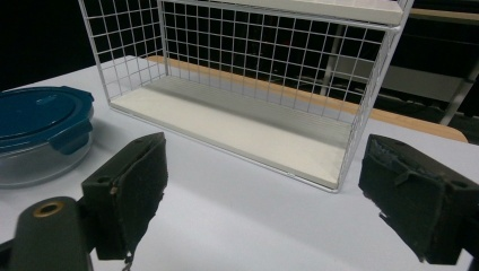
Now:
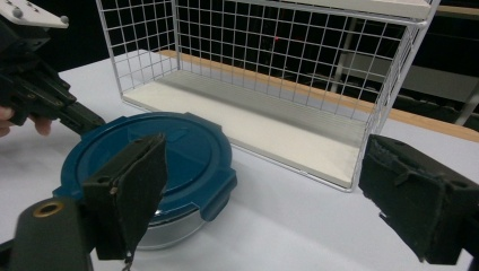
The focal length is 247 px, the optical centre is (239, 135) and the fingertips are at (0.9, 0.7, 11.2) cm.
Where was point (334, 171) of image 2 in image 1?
[321, 172]
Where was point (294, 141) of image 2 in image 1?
[281, 144]
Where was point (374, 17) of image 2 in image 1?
[353, 23]
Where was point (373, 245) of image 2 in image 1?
[361, 245]
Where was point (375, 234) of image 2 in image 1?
[364, 234]
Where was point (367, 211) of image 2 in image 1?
[355, 212]
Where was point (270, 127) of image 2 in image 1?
[258, 130]
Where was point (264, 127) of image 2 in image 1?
[252, 130]
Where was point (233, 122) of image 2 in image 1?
[221, 127]
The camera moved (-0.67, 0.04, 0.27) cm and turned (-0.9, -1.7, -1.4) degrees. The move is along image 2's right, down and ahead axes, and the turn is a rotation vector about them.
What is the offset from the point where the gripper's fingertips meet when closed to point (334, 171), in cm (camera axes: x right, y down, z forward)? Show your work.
Same point in image 1: (321, 172)
Lens distortion: small
With the camera's turn undone = (321, 172) rotated by (0.9, 1.7, 1.4) degrees = (328, 170)
Disparity in x = 328 − 334 = -6 px, too small to triangulate
Depth by eye ≈ 30.2 cm
Right of the camera ≈ 11.8 cm
Down from the camera ≈ 4.4 cm
From the fingertips = (right, down, depth) − fingertips = (11.8, 4.4, 30.2) − (0.9, 0.7, 11.2) = (10.9, 3.7, 19.0) cm
Would closing now pinch that exact spot? no
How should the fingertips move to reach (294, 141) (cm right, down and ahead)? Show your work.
Same point in image 1: (281, 144)
Lens distortion: small
With the camera's turn undone = (281, 144) rotated by (0.9, 1.7, 1.4) degrees = (288, 141)
Disparity in x = 288 − 294 = -6 px, too small to triangulate
Depth by eye ≈ 34.7 cm
Right of the camera = (x − centre x) × depth / focal length = (294 − 239) × 34.7 / 247 = 7.7 cm
Down from the camera = (y − centre y) × depth / focal length = (141 − 135) × 34.7 / 247 = 0.8 cm
From the fingertips = (right, down, depth) − fingertips = (7.7, 0.8, 34.7) − (0.9, 0.7, 11.2) = (6.8, 0.1, 23.5) cm
Would closing now pinch that exact spot? no
